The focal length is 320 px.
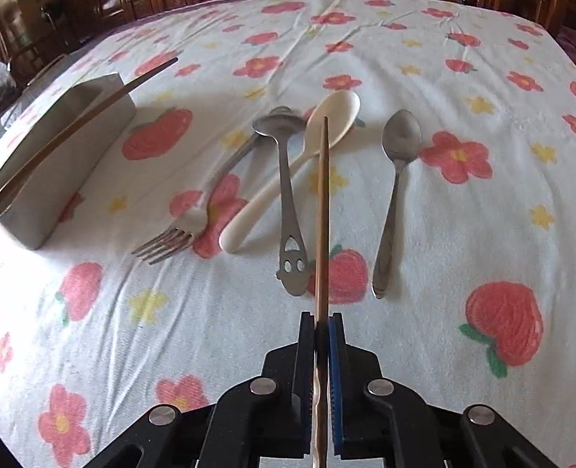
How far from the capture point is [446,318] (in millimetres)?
147

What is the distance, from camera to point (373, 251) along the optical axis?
0.18 meters

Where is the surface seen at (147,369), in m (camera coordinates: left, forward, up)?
(0.082, 0.160, -0.076)

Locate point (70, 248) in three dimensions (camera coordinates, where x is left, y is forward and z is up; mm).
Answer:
(185, 229, -10)

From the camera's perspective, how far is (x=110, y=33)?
128.0cm

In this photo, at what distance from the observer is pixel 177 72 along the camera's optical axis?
1.239ft

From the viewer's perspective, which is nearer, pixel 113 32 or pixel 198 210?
pixel 198 210

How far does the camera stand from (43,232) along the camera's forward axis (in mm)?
238

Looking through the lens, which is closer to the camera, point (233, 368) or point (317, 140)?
point (233, 368)

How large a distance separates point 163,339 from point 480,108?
307mm

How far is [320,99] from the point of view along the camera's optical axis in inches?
10.73

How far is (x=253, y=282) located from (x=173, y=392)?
77 millimetres

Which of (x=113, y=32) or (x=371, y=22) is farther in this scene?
(x=113, y=32)

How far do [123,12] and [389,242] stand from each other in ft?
6.24

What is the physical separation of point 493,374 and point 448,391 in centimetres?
2.6

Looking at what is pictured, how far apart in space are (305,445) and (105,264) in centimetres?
20.3

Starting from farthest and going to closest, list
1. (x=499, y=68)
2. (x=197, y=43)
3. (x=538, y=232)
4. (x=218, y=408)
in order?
1. (x=197, y=43)
2. (x=499, y=68)
3. (x=538, y=232)
4. (x=218, y=408)

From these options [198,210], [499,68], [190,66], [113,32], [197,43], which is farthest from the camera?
[113,32]

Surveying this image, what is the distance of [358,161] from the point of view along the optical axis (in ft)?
0.72

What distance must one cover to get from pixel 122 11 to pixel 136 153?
5.555 ft

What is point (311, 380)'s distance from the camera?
83 millimetres

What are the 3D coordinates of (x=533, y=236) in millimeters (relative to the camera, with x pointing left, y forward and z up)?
(-153, 160, -1)

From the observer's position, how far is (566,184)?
17.6cm
